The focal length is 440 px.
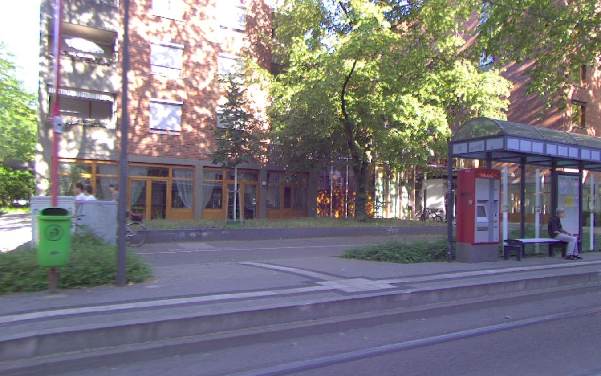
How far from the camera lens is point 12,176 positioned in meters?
41.6

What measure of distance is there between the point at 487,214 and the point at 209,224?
29.6 feet

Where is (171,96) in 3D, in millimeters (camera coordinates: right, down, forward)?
(-7003, -4751, 23782)

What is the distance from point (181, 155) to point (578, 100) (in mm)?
30112

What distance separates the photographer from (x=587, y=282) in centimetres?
803

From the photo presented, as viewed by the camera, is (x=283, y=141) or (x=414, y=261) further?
(x=283, y=141)

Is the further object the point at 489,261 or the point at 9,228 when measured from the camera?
the point at 9,228

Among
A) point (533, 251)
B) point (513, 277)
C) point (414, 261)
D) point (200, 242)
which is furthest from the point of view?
point (200, 242)

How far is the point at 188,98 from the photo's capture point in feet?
79.7

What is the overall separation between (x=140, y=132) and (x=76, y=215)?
15.2m

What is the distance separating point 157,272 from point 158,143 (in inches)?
684

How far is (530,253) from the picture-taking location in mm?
10691

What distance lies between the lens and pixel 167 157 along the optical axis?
23649 millimetres

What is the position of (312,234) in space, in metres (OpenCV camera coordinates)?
(0.44, 1.67, 16.48)

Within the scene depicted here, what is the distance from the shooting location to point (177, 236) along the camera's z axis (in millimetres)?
14423

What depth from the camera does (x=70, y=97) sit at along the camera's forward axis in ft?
74.8

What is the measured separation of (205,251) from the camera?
11334 millimetres

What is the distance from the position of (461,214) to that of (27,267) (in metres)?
8.15

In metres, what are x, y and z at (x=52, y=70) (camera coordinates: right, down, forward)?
(-3.10, -1.40, 5.46)

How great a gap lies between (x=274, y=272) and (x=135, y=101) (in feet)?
60.7

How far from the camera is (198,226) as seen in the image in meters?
14.8

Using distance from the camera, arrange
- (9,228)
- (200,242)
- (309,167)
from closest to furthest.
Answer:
(200,242) → (9,228) → (309,167)

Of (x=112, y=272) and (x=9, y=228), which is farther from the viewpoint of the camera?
(x=9, y=228)
